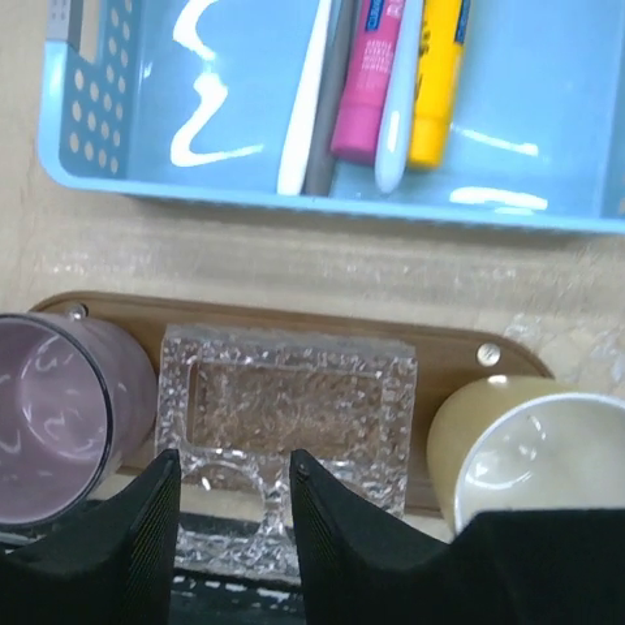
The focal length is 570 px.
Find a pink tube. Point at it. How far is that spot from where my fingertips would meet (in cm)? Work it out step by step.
Where the fingertips would meet: pixel (235, 459), depth ~ 14.6 cm
Pink tube: pixel (382, 42), depth ~ 28.7 cm
Ahead = object depth - fingertip depth = 28.7 - 14.6 = 14.1 cm
Right of the fingertips ~ 7.3 cm
Down from the fingertips ~ -17.8 cm
Distance = sqrt(ahead**2 + right**2 + down**2) = sqrt(14.1**2 + 7.3**2 + (-17.8)**2) = 23.9 cm
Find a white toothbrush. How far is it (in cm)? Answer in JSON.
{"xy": [301, 123], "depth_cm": 31.4}
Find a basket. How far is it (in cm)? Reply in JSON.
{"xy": [604, 136], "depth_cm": 30.3}
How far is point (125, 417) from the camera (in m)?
0.239
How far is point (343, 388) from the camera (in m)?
0.221
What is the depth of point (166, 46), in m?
0.329
